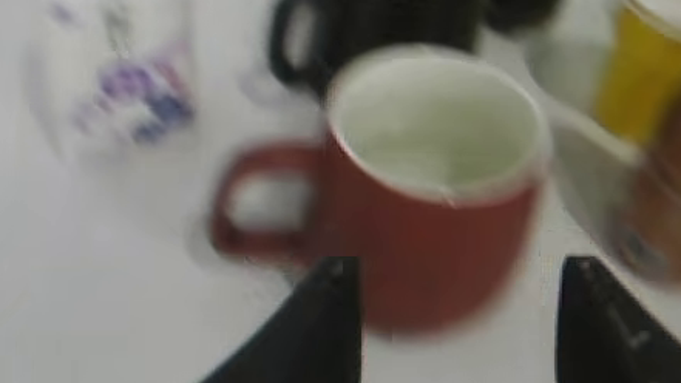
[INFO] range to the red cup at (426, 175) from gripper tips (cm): 16.9
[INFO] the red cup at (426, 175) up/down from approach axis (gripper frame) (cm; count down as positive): 5.2
